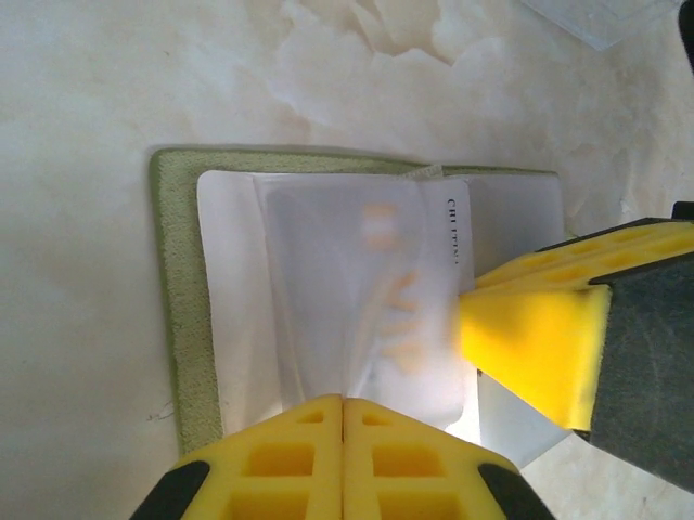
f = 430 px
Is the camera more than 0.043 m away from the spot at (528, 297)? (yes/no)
yes
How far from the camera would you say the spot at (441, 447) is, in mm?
Roughly 69 mm.
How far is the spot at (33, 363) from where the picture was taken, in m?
It's roughly 0.077 m from the lens.
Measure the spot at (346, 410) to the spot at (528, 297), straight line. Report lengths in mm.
The distance is about 49 mm.
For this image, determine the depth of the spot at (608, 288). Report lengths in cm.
It's 8.6 cm away.
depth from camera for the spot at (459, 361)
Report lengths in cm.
Somewhere near 11.8 cm.
